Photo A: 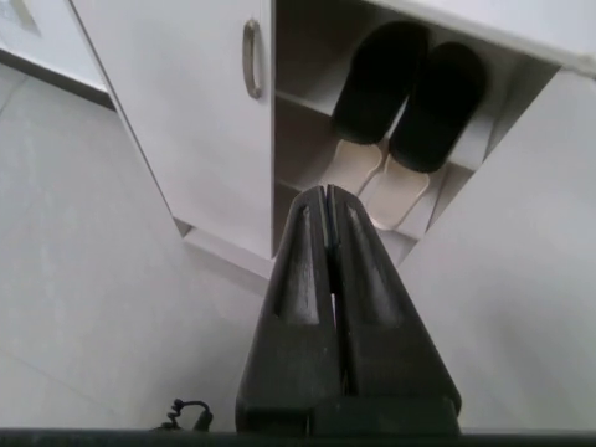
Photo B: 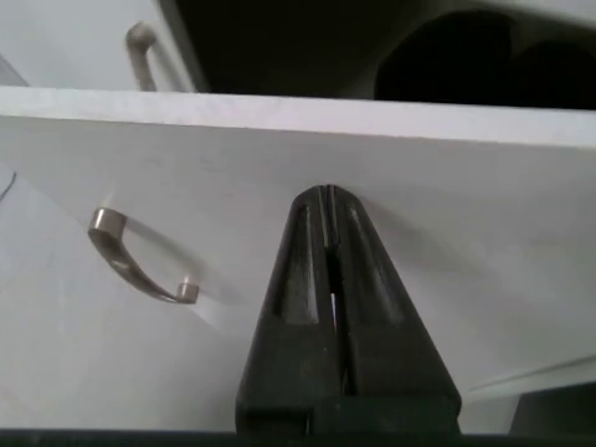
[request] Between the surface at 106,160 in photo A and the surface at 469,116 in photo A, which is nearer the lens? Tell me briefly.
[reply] The surface at 469,116 in photo A sits closer.
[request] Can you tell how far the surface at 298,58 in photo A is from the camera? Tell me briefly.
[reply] Somewhere near 58.5 centimeters.
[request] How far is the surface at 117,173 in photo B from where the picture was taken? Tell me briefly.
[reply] It's roughly 19.9 centimeters from the lens.
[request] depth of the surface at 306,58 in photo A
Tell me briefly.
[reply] Roughly 58.3 centimeters from the viewpoint.
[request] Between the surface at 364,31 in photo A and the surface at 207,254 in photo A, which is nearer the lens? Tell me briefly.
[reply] That's the surface at 364,31 in photo A.
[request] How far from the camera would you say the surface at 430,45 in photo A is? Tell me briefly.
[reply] I'd say 56.6 centimeters.
